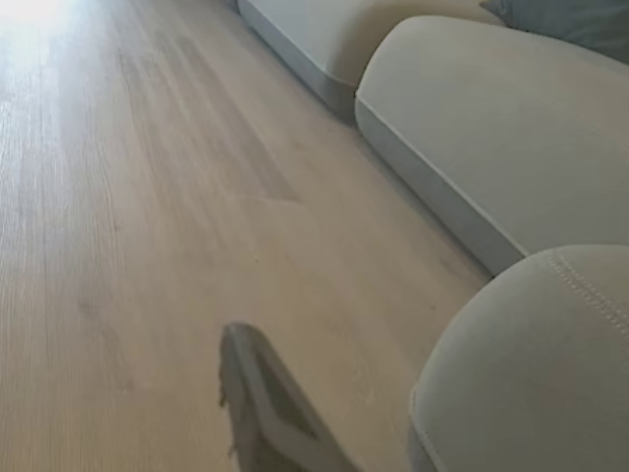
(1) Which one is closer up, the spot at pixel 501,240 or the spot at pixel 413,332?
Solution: the spot at pixel 413,332
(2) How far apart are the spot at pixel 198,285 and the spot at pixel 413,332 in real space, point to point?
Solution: 0.4m
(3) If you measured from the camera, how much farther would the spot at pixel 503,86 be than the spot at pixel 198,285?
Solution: 0.4m
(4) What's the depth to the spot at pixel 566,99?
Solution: 1.3m
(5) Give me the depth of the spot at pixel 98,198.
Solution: 1.2m
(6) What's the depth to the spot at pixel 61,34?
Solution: 1.9m
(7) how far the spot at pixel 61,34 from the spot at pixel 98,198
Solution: 1.0m
